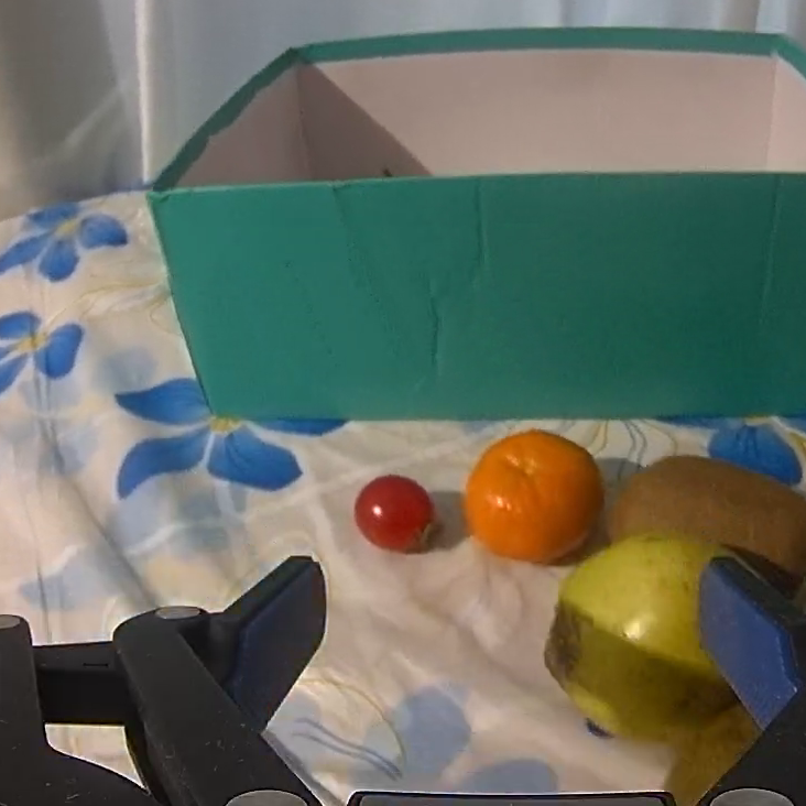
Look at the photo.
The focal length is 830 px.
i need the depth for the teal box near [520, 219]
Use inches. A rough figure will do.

11 inches

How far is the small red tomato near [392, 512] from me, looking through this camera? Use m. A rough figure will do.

0.27 meters

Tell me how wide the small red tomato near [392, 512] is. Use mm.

27 millimeters

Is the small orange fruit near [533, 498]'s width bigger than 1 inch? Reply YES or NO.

YES

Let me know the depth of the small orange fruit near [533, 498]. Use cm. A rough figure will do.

26 centimeters

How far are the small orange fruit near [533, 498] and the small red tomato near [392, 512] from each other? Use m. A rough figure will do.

0.05 meters

